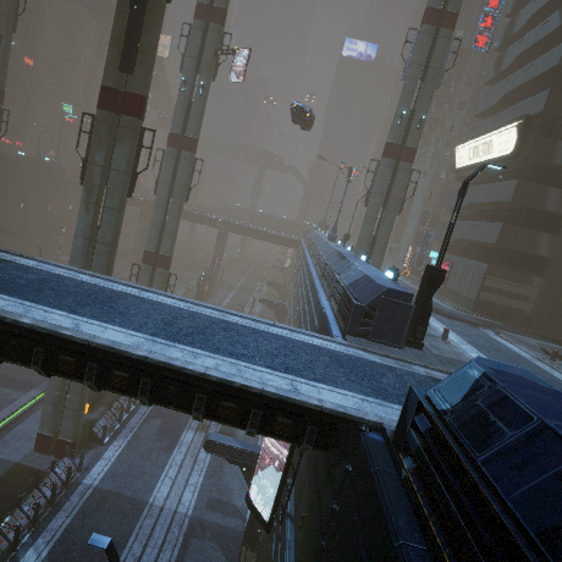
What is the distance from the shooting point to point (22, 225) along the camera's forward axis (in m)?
53.4

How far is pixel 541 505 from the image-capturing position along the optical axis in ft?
13.4

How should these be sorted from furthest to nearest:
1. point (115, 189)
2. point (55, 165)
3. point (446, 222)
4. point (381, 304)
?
point (55, 165), point (446, 222), point (115, 189), point (381, 304)

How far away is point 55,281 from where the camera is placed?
11.0m

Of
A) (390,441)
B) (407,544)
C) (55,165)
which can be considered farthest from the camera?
(55,165)

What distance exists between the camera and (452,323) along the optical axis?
72.7ft

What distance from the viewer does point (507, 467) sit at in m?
4.67

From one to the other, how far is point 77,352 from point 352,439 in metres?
6.88

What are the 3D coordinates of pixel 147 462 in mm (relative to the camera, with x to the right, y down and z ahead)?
(-7718, 10334, 22422)

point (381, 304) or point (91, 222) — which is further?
point (91, 222)

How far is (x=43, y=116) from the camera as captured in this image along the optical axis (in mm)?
70201

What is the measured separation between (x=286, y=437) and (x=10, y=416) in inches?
874

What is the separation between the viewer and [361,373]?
10.6 metres

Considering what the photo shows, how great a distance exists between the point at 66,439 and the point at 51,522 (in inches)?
165

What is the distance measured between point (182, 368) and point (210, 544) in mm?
14906

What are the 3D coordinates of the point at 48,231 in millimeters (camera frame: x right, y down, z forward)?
(-36410, -7803, 58679)

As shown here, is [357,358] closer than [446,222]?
Yes

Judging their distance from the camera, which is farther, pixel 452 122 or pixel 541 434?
pixel 452 122

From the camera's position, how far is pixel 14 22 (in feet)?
88.8

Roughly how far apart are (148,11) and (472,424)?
785 inches

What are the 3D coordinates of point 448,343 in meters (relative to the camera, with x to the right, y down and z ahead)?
(6.94, 2.58, 16.86)

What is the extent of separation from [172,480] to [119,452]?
3641 mm

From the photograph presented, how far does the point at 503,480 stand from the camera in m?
4.57
